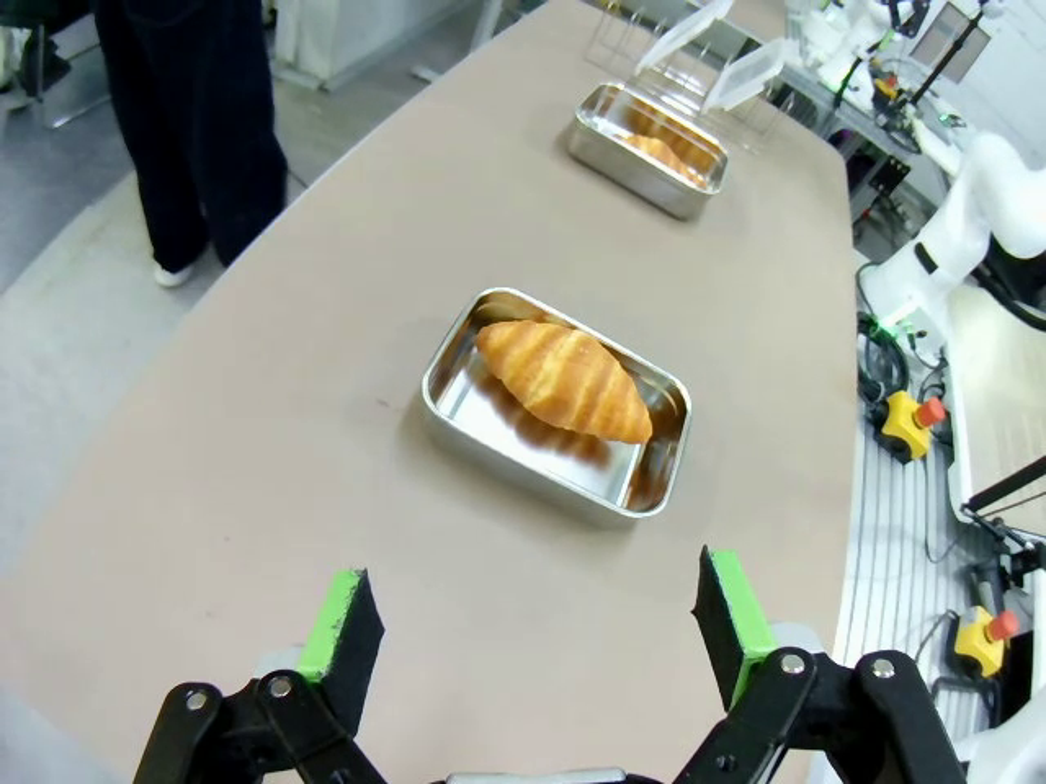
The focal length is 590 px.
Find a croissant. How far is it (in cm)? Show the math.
Pixel: (553, 366)
Opposite edges: (484, 357), (639, 396)
Size in pixels = √((639 - 484)² + (396 - 357)²) = 160 px
Actual size ≈ 11.9 cm
Distance from the camera = focal length · actual size / size in pixels = 590 · 11.9 / 160 = 43.9 cm
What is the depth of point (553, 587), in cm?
39.5
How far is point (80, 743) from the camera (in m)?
0.244
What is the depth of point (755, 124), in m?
0.852
